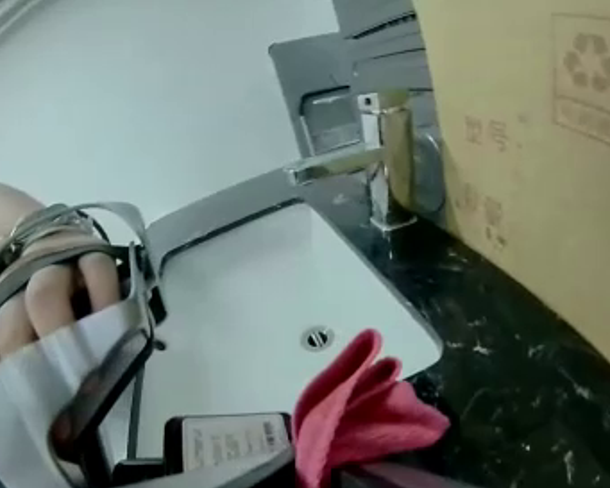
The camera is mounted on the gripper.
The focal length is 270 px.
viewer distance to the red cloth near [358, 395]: 9.2cm
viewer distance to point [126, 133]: 187.8cm
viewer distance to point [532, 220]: 19.0cm
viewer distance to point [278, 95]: 207.0cm
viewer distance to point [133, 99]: 180.4cm
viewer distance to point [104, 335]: 8.6cm
